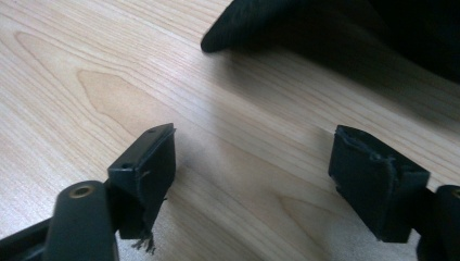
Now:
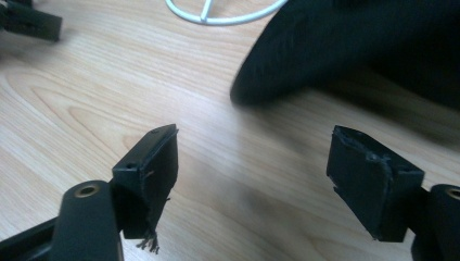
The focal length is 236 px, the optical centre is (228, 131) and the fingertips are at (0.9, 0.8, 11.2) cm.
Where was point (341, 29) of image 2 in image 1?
out of view
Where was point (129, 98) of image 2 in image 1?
[91, 29]
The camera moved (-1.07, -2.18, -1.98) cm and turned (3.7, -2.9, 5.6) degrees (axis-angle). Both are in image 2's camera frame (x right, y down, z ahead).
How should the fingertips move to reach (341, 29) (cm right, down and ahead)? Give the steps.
Match in image 1: out of view, so can't triangulate
Depth ~ 10.6 cm
Right of the camera = (x - centre x) * depth / focal length = (341 - 228) * 10.6 / 236 = 5.1 cm
Down from the camera = (y - centre y) * depth / focal length = (29 - 131) * 10.6 / 236 = -4.6 cm
From the fingertips = (right, down, depth) - fingertips = (5.1, -4.6, 10.6) - (0.9, 0.8, 11.2) = (4.2, -5.4, -0.6) cm
If I closed now, would that point be between the fingertips? no
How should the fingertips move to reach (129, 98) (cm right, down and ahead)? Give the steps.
Match in image 1: (91, 29)
Lens distortion: small
Without the rotation = (91, 29) rotated by (-3.7, 2.9, -5.6) degrees = (101, 62)
Disparity in y = 62 - 98 = -36 px
Pixels from centre = 62 - 131 = -69 px
Depth = (focal length * move down - pixels from centre * move ahead) / disparity = (236 * (-2.18) - (-69) * (-1.98)) / (-36) = (-514.48 - 136.62) / (-36) = -651.1 / (-36) = 18.1 cm
Right of the camera = (x - centre x) * depth / focal length = (129 - 228) * 18.1 / 236 = -7.6 cm
Down from the camera = (y - centre y) * depth / focal length = (98 - 131) * 18.1 / 236 = -2.5 cm
From the fingertips = (right, down, depth) - fingertips = (-7.6, -2.5, 18.1) - (0.9, 0.8, 11.2) = (-8.5, -3.3, 6.9) cm
If I closed now, would that point be between the fingertips? no
